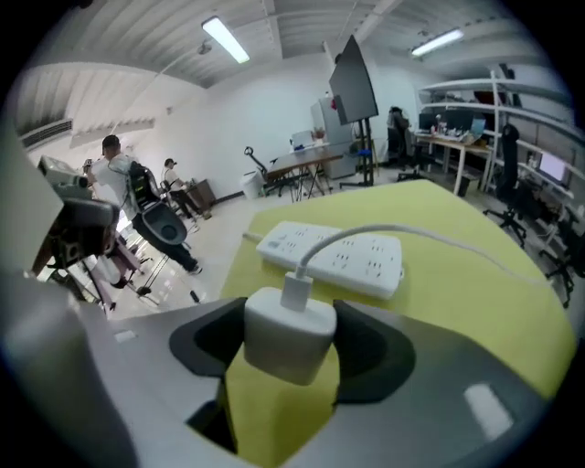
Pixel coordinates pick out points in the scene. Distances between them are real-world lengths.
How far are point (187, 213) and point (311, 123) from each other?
11.621 feet

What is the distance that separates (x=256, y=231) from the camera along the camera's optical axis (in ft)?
1.130

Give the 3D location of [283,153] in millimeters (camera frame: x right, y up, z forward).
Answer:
(-159, 1742, 2755)

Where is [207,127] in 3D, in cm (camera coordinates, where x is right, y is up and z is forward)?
(-187.7, 236.5, 235.9)

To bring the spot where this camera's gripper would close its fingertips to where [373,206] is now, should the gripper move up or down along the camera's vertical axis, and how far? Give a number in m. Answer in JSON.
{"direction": "up", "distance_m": 0.118}

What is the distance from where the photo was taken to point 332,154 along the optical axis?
101.7 cm

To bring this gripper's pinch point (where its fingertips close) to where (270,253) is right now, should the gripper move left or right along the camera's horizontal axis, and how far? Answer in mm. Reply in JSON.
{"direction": "left", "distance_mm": 27}

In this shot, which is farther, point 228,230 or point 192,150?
point 192,150

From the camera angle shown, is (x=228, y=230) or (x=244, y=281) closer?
(x=244, y=281)

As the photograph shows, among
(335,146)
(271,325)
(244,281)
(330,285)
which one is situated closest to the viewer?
(271,325)

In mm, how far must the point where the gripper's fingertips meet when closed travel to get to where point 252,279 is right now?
131

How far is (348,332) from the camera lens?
0.060 metres

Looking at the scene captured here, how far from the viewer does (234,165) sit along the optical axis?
2.931 m

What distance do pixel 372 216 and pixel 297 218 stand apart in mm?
171

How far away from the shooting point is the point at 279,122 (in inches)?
93.32

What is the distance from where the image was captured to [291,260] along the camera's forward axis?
19.4 cm

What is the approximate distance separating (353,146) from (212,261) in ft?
7.689

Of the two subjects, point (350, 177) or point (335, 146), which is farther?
point (350, 177)

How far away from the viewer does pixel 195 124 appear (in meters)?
2.287

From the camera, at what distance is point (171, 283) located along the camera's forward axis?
1483mm

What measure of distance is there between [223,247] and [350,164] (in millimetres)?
2660

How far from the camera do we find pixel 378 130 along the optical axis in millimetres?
2211

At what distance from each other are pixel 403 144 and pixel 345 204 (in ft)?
7.121

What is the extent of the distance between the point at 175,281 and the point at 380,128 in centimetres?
453.9

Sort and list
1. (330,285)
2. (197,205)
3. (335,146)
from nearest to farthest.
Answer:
(330,285)
(335,146)
(197,205)

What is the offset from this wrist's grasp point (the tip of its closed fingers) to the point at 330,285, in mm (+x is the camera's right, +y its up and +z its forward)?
(59, -17, 68)

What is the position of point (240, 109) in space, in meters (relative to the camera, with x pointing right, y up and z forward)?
(-1.035, 2.557, 2.188)
